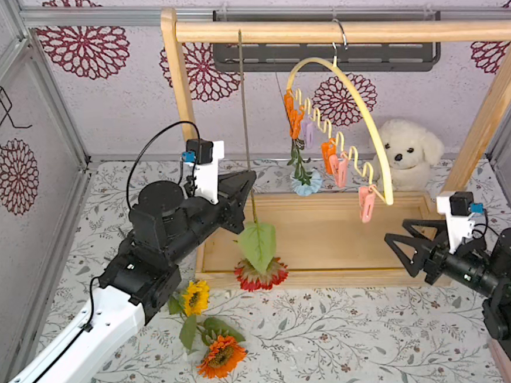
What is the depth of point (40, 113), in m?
1.088
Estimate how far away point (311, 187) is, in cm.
100.2
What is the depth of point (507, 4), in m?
0.951
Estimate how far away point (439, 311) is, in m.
0.943
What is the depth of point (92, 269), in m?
1.018
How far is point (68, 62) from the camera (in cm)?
105.0
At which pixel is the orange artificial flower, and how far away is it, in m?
(225, 353), 0.842 m
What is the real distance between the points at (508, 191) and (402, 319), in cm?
56.3
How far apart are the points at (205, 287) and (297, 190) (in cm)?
30.2
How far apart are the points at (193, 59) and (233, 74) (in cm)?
10.5
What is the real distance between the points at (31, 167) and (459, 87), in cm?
107.3
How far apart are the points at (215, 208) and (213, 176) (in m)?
0.049
